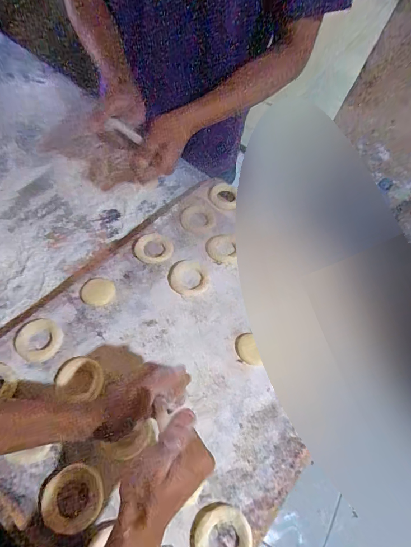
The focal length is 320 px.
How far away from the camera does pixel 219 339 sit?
1.625 ft

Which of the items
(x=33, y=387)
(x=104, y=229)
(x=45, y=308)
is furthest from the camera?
(x=104, y=229)

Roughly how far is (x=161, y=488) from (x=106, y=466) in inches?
5.77

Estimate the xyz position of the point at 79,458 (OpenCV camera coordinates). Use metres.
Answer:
(-0.150, 0.222, 0.383)

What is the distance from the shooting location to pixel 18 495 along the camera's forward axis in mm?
369

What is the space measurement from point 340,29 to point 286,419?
66.6cm

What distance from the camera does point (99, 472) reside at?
15.06 inches

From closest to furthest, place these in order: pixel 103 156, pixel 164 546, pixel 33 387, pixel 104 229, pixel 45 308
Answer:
pixel 164 546 < pixel 33 387 < pixel 45 308 < pixel 104 229 < pixel 103 156

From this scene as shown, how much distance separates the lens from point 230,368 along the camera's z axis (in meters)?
0.47

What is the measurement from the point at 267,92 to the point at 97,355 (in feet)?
1.77

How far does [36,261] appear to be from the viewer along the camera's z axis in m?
0.55

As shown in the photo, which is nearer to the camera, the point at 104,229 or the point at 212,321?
the point at 212,321

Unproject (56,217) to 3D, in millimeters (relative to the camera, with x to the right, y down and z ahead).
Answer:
(-280, -104, 601)

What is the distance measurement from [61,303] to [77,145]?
0.40 meters

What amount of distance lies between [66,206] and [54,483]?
1.500ft

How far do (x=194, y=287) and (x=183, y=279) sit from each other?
23 mm

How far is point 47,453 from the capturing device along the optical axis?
0.39 meters

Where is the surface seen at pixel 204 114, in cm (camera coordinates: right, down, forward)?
(-0.2, -28.6, 57.8)

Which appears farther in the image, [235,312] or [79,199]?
[79,199]

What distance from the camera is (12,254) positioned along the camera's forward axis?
0.54 meters

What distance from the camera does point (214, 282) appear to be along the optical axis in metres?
0.53

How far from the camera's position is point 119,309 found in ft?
1.62
